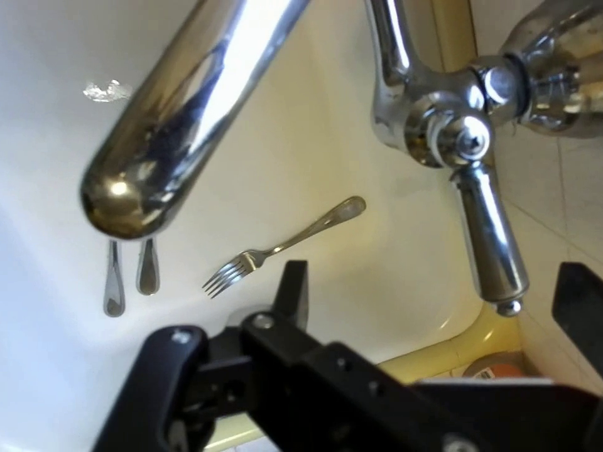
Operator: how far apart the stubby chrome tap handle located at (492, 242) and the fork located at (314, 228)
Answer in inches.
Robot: ~15.8 in
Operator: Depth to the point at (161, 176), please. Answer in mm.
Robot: Around 137 mm.
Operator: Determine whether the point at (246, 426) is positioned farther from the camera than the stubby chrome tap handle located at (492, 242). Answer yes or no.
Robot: yes
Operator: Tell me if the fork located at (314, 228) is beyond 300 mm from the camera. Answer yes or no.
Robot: yes
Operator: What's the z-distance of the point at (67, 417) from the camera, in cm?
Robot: Maybe 48.9 cm.
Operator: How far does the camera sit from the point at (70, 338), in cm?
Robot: Roughly 55.2 cm.
